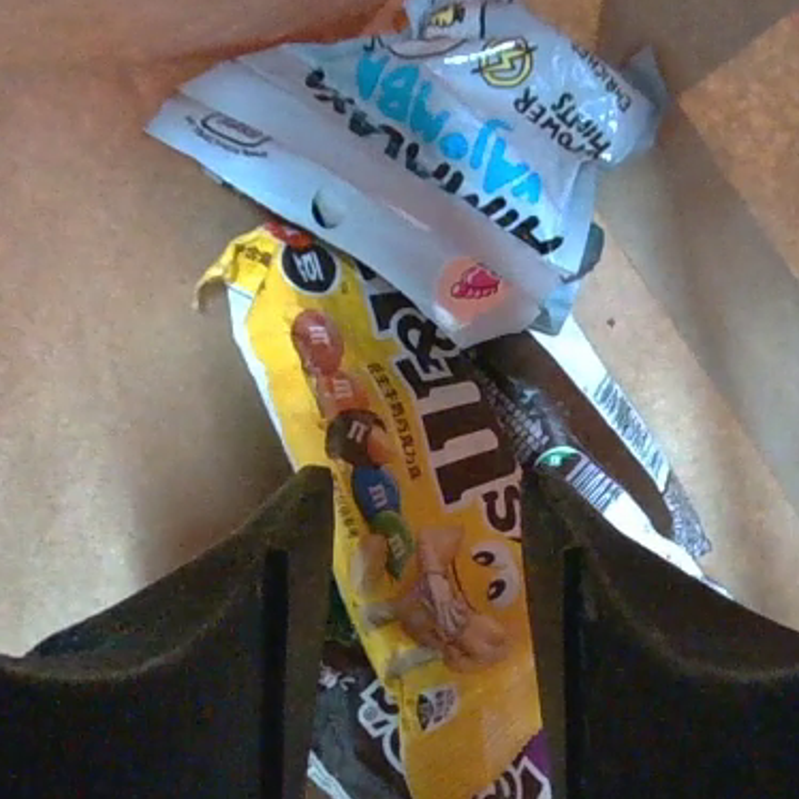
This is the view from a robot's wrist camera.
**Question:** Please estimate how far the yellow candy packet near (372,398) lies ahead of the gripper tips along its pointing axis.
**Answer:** The fingertips would draw level with the yellow candy packet near (372,398) after a forward move of 0.8 in.

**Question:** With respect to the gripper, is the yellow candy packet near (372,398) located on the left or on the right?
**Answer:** To grasp the yellow candy packet near (372,398), the jaws have to slide left.

